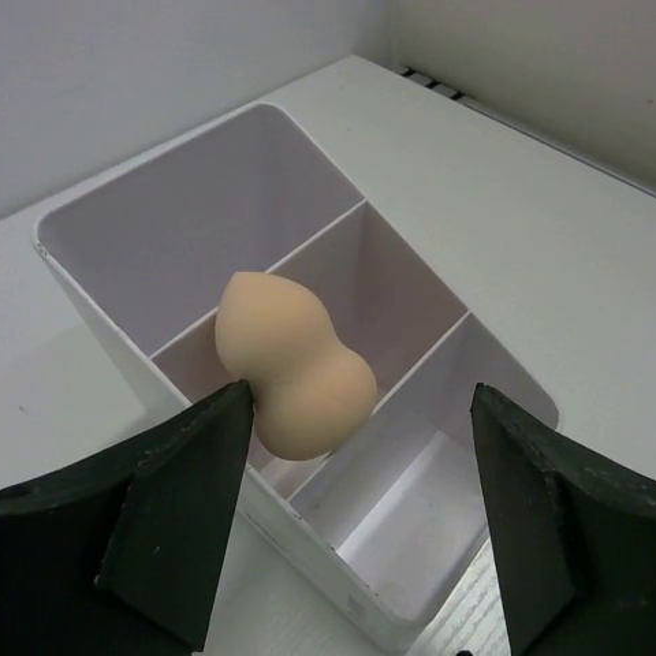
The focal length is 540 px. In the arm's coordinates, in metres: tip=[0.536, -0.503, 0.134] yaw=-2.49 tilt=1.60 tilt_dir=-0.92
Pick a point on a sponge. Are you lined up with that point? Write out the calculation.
Sponge: at (290, 369)
Where the gripper would land if it went straight down: (361, 414)
Error right in the picture ≈ -0.019 m
Error up in the picture ≈ 0.005 m
Picture right, in the arm's axes = (cos(yaw), sin(yaw)) = (cos(-2.49), sin(-2.49)) = (-0.795, -0.606)
Picture up, in the arm's axes = (-sin(yaw), cos(yaw)) = (0.606, -0.795)
Move = error right · picture right + error up · picture up = -0.019 · (-0.795, -0.606) + 0.005 · (0.606, -0.795) = (0.018, 0.008) m
Goal = tip + move = (0.536, -0.503) + (0.018, 0.008) = (0.554, -0.495) m
Length of the move = √(0.018² + 0.008²) = 0.01970 m
Lined up (within 0.02 m)? 0.01970 < 0.02, so yes
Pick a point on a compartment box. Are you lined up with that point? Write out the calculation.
Compartment box: at (189, 220)
Where the gripper would land if it went straight down: (361, 414)
Error right in the picture ≈ -0.062 m
Error up in the picture ≈ 0.072 m
Picture right, in the arm's axes = (cos(yaw), sin(yaw)) = (cos(-2.49), sin(-2.49)) = (-0.795, -0.606)
Picture up, in the arm's axes = (-sin(yaw), cos(yaw)) = (0.606, -0.795)
Move = error right · picture right + error up · picture up = -0.062 · (-0.795, -0.606) + 0.072 · (0.606, -0.795) = (0.093, -0.020) m
Goal = tip + move = (0.536, -0.503) + (0.093, -0.020) = (0.629, -0.523) m
Length of the move = √(0.093² + (-0.020)²) = 0.095 m
Lined up (within 0.02 m)? 0.095 ≥ 0.02, so no
